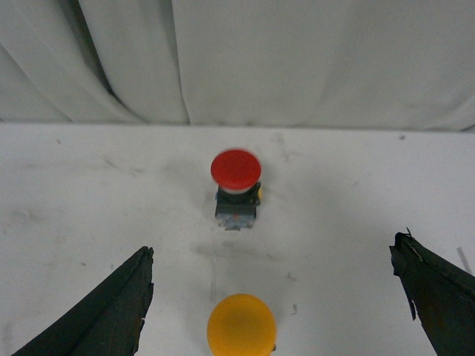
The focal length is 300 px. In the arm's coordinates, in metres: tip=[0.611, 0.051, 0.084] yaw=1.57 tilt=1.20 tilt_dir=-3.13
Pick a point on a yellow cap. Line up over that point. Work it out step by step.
Yellow cap: pixel (241, 322)
Where the gripper would land: (250, 312)
Gap right in the picture ≈ -0.005 m
Gap up in the picture ≈ -0.005 m
Picture right, in the arm's axes = (cos(yaw), sin(yaw)) = (cos(1.57), sin(1.57)) = (0.001, 1.000)
Picture up, in the arm's axes = (-sin(yaw), cos(yaw)) = (-1.000, 0.001)
Move = gap right · picture right + gap up · picture up = -0.005 · (0.001, 1.000) + (-0.005) · (-1.000, 0.001) = (0.005, -0.005) m
Goal = tip + move = (0.611, 0.051) + (0.005, -0.005) = (0.616, 0.046) m
Distance to move = √(0.005² + (-0.005)²) = 0.007 m
Lined up before the move (within 0.02 m)? 0.007 < 0.02, so yes
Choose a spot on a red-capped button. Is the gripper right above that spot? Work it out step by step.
Red-capped button: pixel (234, 167)
Where the gripper would land: (250, 312)
Gap right in the picture ≈ -0.011 m
Gap up in the picture ≈ 0.103 m
Picture right, in the arm's axes = (cos(yaw), sin(yaw)) = (cos(1.57), sin(1.57)) = (0.001, 1.000)
Picture up, in the arm's axes = (-sin(yaw), cos(yaw)) = (-1.000, 0.001)
Move = gap right · picture right + gap up · picture up = -0.011 · (0.001, 1.000) + 0.103 · (-1.000, 0.001) = (-0.103, -0.011) m
Goal = tip + move = (0.611, 0.051) + (-0.103, -0.011) = (0.508, 0.040) m
Distance to move = √((-0.103)² + (-0.011)²) = 0.104 m
Lined up (within 0.02 m)? 0.104 ≥ 0.02, so no
